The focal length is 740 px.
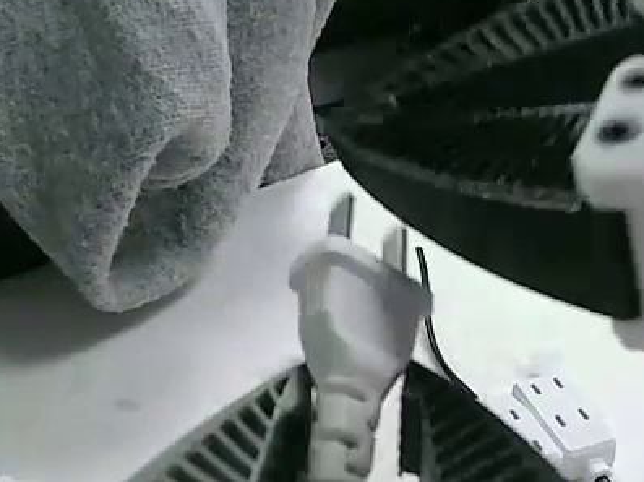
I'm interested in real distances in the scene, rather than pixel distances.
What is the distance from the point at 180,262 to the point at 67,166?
0.084 meters

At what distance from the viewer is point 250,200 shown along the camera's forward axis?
0.478m

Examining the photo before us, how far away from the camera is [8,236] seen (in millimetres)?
436

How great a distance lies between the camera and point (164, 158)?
36.5cm

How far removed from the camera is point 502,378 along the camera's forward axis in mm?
349

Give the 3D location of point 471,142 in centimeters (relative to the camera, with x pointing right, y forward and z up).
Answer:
(2.2, 10.8, 1.5)

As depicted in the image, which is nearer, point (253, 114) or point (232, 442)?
point (232, 442)

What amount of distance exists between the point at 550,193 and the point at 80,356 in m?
0.318

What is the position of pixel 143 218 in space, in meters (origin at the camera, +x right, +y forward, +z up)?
(-0.097, 0.402, 0.012)

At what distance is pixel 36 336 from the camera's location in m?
0.381

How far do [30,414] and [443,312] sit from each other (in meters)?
0.206

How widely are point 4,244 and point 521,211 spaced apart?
402 mm

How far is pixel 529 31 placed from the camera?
0.410 feet

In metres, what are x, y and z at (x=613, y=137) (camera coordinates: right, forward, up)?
(0.035, 0.087, 0.012)

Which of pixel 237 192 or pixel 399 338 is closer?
pixel 399 338

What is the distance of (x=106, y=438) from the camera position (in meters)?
0.322

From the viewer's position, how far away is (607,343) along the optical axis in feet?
1.218

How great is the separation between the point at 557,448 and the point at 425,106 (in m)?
0.208

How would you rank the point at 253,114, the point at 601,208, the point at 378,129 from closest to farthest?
the point at 601,208, the point at 378,129, the point at 253,114

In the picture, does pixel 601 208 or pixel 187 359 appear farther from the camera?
pixel 187 359

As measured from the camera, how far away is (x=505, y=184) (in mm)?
97

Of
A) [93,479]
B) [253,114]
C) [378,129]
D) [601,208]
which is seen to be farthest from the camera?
[253,114]

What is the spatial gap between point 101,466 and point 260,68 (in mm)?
224
